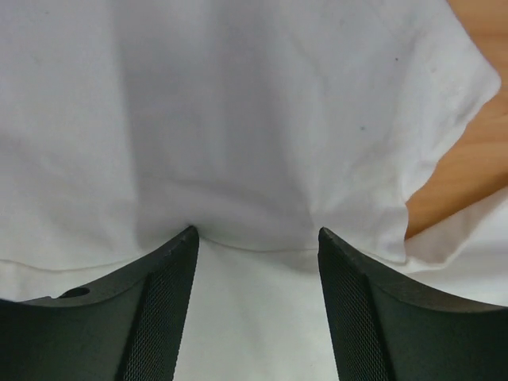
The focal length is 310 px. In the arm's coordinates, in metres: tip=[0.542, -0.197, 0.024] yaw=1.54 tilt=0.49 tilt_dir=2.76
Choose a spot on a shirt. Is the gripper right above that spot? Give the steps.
Shirt: at (237, 120)
Spot straight below the gripper: (255, 229)
Gap right in the image: about -0.009 m
Gap up in the image: about 0.054 m
Image right, in the arm's axes = (cos(yaw), sin(yaw)) = (cos(1.54), sin(1.54)) = (0.031, 1.000)
Image up, in the arm's axes = (-sin(yaw), cos(yaw)) = (-1.000, 0.031)
Move = gap right * image right + gap up * image up = -0.009 * (0.031, 1.000) + 0.054 * (-1.000, 0.031) = (-0.054, -0.007) m
Goal = tip + move = (0.542, -0.197) + (-0.054, -0.007) = (0.488, -0.204) m
Length of the move = sqrt((-0.054)^2 + (-0.007)^2) = 0.054 m
Lined up (within 0.02 m)? 0.054 >= 0.02, so no
